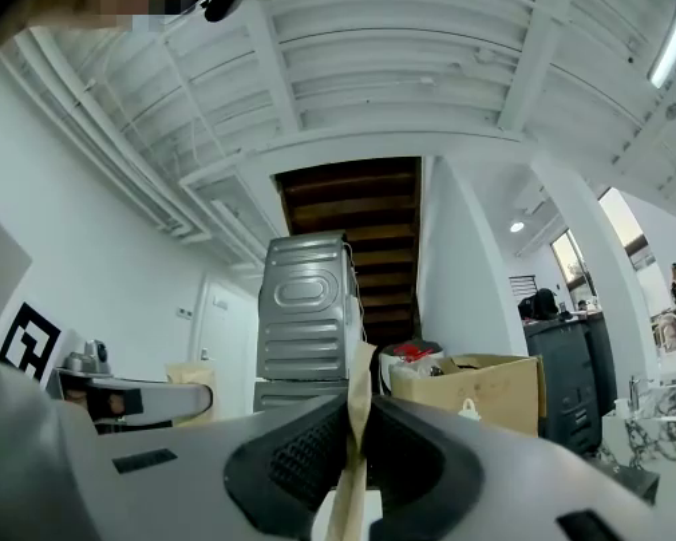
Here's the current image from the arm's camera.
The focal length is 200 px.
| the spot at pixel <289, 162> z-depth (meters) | 1.49 |
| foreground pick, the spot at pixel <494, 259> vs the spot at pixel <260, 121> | spot at pixel <494, 259> |
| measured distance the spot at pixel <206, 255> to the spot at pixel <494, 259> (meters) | 2.92 |
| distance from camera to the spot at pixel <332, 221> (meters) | 1.95 |
